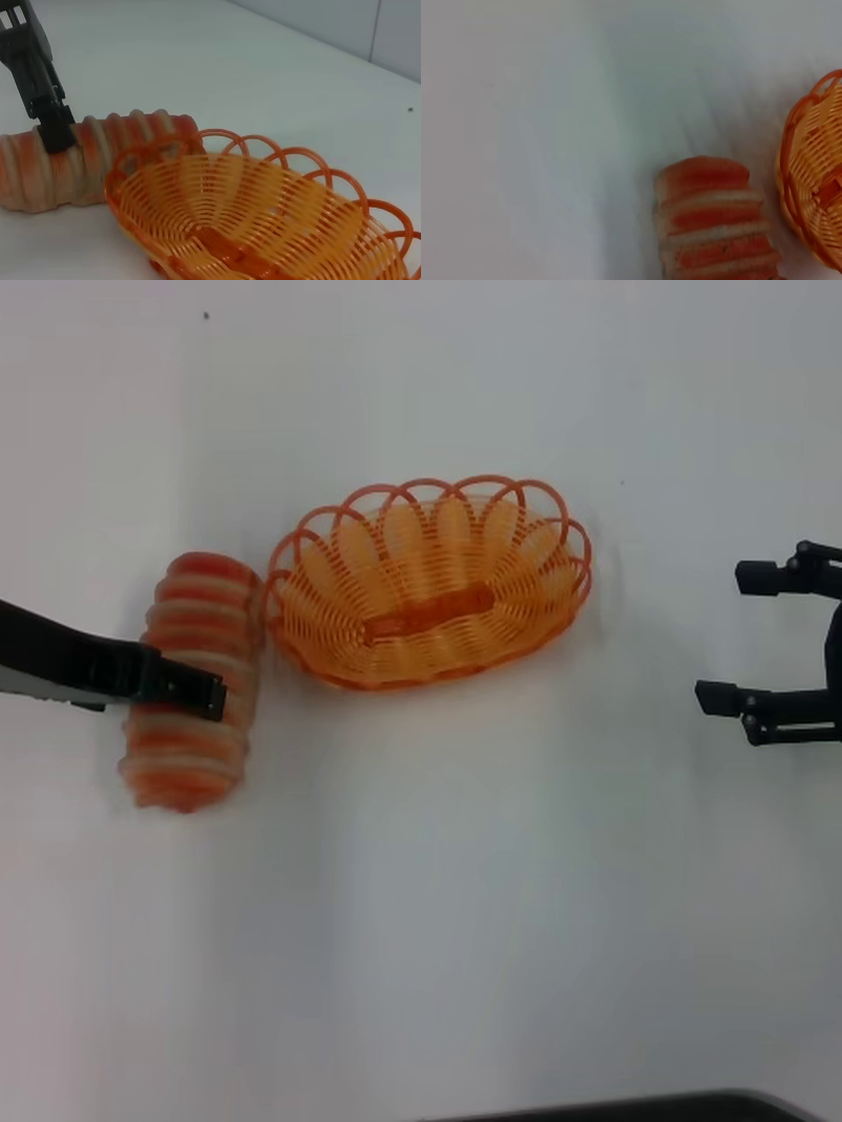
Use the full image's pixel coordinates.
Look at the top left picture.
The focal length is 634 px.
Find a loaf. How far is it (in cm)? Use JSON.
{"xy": [26, 174], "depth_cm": 36.3}
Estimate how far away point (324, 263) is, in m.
0.312
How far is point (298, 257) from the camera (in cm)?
32.1
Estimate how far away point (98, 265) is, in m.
0.339
